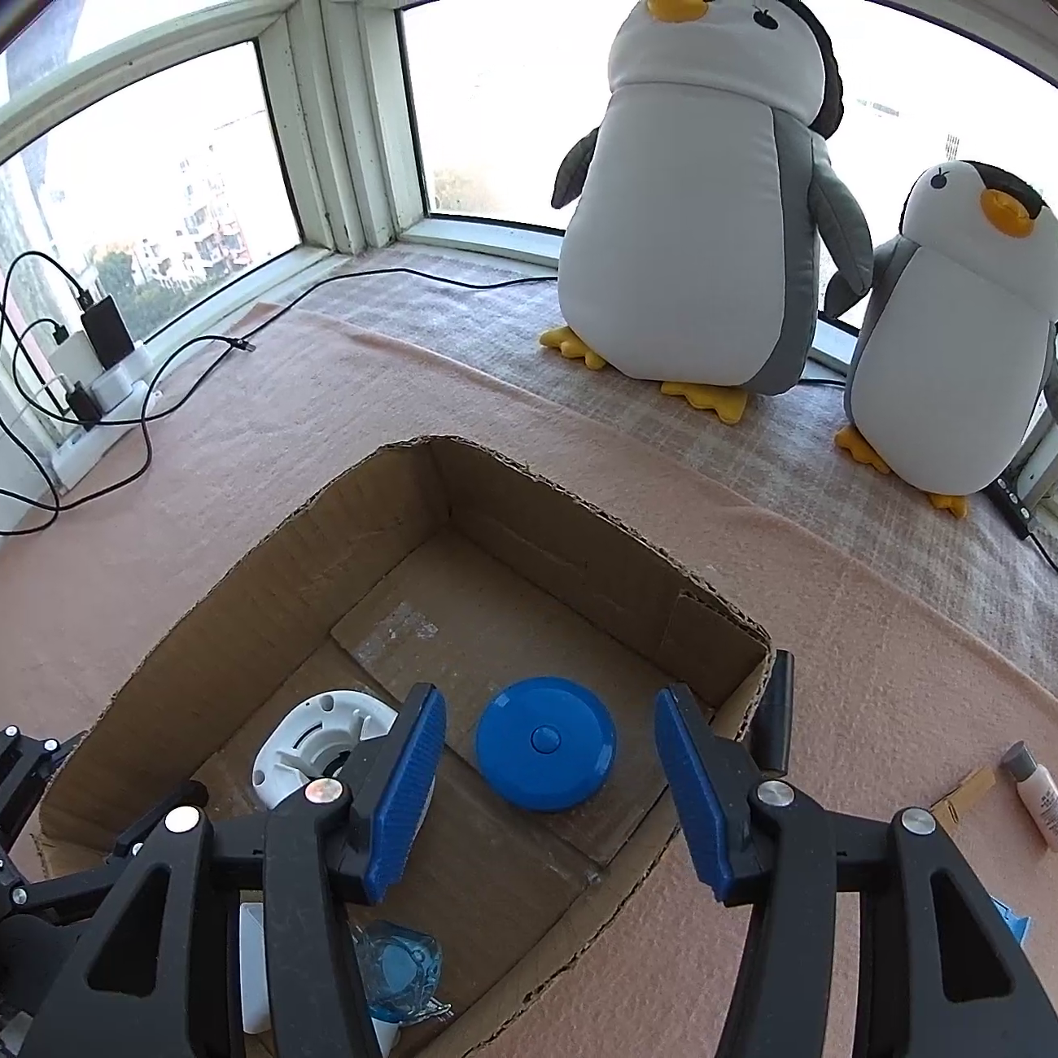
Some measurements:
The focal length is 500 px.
Prompt: The cardboard box at pixel (439, 563) needs to end up where the round blue plastic disc at pixel (544, 740) is; how far left/right, up/down and forward/back should it go by the camera's axes? In centimeters, please. Use signs: + is left and up and forward.
Response: [-4.9, -6.2, -6.3]

Prompt: In the robot's view, is the round blue plastic disc wider than 3.6cm?
Response: yep

